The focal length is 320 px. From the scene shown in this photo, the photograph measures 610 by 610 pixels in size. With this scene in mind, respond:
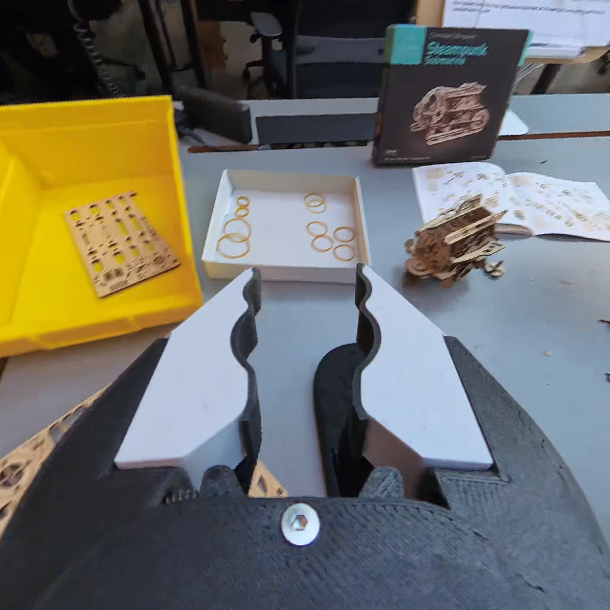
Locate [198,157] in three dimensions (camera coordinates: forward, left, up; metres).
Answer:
(0.513, 0.169, 0.236)

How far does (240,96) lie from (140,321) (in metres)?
2.371

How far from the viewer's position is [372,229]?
44.1 cm

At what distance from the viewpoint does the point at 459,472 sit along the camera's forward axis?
6.1 cm

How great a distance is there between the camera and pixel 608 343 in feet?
1.161

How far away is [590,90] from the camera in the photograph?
260.4 centimetres

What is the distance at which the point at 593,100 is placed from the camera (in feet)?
2.319

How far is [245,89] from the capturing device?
220.2 centimetres

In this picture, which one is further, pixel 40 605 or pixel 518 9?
pixel 518 9

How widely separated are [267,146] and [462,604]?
593mm

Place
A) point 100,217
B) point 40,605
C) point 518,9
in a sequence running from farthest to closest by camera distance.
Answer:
point 518,9
point 100,217
point 40,605

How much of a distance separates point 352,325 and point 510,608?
1.025 ft

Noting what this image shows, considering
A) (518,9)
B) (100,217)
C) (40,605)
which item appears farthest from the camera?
(518,9)

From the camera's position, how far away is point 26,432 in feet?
0.917

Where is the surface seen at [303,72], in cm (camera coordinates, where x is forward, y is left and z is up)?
(122.7, 0.6, 89.8)

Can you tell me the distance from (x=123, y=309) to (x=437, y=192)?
0.446 m

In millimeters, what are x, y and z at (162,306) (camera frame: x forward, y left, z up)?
(295, 128, 0)

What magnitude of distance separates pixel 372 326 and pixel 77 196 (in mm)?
501

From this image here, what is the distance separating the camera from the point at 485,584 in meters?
0.045

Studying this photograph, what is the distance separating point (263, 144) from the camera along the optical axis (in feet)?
1.779

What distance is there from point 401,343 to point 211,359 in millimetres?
52
